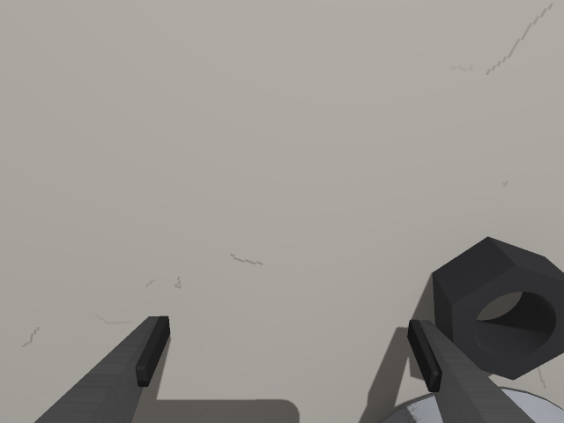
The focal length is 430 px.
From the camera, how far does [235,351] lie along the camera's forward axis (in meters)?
0.11

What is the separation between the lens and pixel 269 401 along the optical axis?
0.12 m

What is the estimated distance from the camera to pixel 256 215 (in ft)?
0.32

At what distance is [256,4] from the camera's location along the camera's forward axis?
0.08 m

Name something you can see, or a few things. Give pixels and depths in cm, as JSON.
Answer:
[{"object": "nut", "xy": [510, 331], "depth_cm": 10.0}]

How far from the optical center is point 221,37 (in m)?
0.08

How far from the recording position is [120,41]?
0.276 ft

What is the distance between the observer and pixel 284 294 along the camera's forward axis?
105mm

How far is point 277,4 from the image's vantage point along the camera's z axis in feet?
0.27
